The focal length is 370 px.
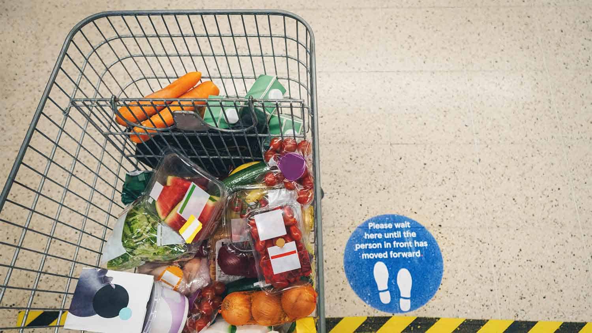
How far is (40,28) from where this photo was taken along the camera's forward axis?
221cm

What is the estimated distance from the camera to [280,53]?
2.14m

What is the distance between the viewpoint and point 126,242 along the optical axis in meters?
1.14

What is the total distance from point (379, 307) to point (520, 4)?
197 cm

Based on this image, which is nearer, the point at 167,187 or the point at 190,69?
the point at 167,187

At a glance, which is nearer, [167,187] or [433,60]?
[167,187]

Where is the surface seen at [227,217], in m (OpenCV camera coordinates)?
(-0.22, 0.17, 1.22)

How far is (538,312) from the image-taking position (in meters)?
1.66

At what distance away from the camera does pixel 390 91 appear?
2.05 meters

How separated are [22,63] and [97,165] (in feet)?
2.68

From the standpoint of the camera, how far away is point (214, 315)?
3.89ft

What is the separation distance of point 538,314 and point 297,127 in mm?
1396

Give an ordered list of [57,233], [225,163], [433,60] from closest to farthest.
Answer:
[225,163] → [57,233] → [433,60]

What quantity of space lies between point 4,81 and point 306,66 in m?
1.88

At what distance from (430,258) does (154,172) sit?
4.13 ft

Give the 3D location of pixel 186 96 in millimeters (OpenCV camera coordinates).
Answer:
(-386, -249, 1324)

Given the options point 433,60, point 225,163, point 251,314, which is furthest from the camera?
point 433,60

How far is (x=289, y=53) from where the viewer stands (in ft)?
7.09

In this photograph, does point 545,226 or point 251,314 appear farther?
point 545,226

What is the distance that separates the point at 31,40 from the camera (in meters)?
2.19

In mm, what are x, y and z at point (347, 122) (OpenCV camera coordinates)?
(271, -231, 1988)

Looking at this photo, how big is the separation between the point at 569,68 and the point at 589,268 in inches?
43.1

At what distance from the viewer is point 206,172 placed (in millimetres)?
1214
